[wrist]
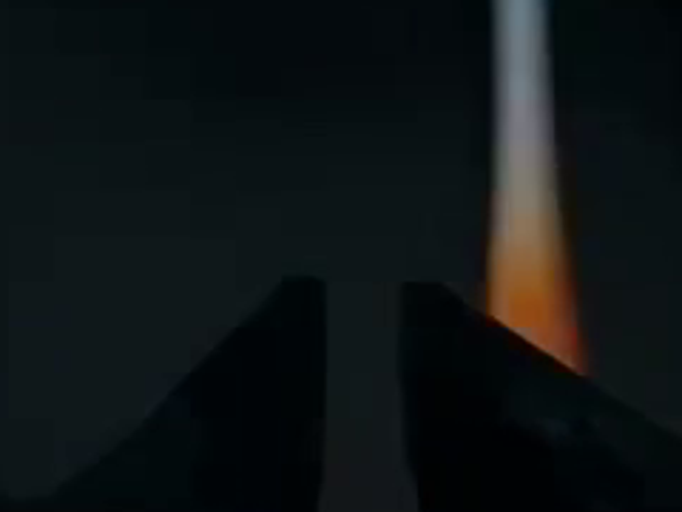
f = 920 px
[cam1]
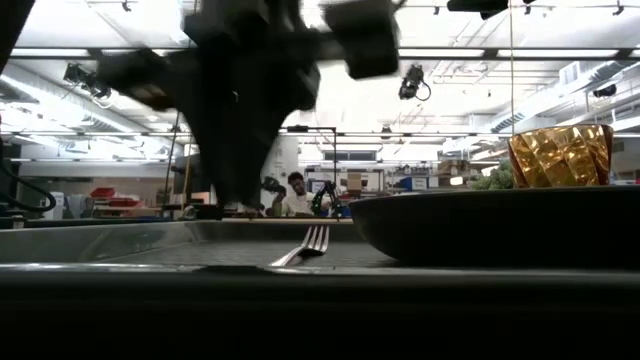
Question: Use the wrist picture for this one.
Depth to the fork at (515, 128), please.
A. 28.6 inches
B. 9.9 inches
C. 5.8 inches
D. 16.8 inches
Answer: C.

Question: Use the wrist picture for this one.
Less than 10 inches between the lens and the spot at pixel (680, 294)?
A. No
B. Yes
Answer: B.

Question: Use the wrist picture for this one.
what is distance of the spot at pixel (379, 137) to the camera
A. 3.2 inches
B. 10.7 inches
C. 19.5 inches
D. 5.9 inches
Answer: D.

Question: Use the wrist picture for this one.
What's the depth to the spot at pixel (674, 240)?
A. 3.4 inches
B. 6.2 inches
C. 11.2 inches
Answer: B.

